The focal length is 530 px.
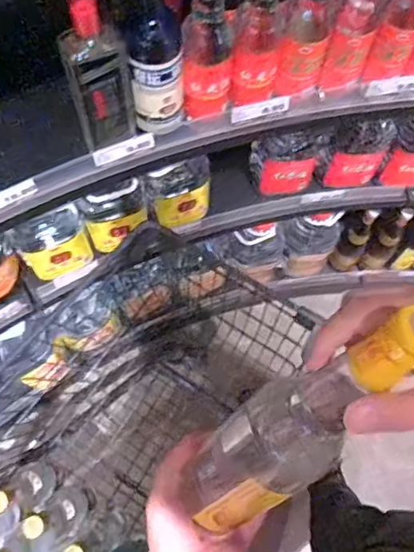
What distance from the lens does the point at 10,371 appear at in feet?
3.895

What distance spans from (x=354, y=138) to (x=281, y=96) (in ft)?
0.932

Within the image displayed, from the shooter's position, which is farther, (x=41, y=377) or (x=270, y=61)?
(x=41, y=377)

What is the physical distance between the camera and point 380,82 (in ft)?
2.594

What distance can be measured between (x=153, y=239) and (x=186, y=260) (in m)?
0.096

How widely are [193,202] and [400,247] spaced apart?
58.9cm

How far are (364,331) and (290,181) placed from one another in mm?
792

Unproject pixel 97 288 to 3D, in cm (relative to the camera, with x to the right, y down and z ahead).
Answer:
(-23.4, 2.7, 113.0)

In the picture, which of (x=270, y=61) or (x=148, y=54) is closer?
(x=148, y=54)

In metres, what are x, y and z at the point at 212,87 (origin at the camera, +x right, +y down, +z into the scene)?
(0.008, -0.260, 0.719)

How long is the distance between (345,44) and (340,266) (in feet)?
2.309

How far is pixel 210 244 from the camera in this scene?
1.180 metres

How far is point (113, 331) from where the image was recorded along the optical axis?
1.168m

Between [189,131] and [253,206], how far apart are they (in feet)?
1.087

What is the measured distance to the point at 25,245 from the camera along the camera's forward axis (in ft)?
2.945

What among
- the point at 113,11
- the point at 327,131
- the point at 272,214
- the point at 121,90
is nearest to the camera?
the point at 113,11

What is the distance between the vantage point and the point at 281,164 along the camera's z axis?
1023mm

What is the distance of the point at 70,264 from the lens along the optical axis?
993 millimetres

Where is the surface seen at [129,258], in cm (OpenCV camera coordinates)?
(-16.1, -3.7, 110.1)

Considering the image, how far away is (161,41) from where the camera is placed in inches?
24.91

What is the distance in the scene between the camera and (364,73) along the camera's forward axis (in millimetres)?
770

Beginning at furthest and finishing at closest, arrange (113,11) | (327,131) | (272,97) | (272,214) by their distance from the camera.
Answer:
1. (272,214)
2. (327,131)
3. (272,97)
4. (113,11)

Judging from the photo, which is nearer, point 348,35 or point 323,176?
point 348,35
